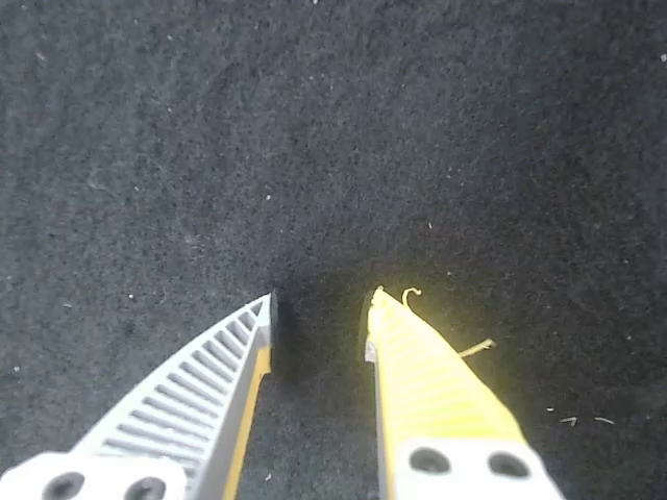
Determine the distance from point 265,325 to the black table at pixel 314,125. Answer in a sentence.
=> In the real scene, point 265,325 and the black table at pixel 314,125 are separated by 0.049 m, point to point.
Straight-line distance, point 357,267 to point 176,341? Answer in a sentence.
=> The segment joining point 357,267 and point 176,341 has a length of 0.050 m.
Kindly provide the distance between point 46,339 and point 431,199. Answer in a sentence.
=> Measured in 3D, the distance from point 46,339 to point 431,199 is 0.105 m.
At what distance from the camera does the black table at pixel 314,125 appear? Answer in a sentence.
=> The camera depth at the black table at pixel 314,125 is 0.114 m.
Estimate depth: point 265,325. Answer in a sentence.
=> Point 265,325 lies at roughly 0.108 m from the camera.
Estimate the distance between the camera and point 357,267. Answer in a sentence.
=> From the lens, point 357,267 is about 0.118 m away.
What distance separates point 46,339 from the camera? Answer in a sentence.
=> The range from the camera to point 46,339 is 0.123 m.
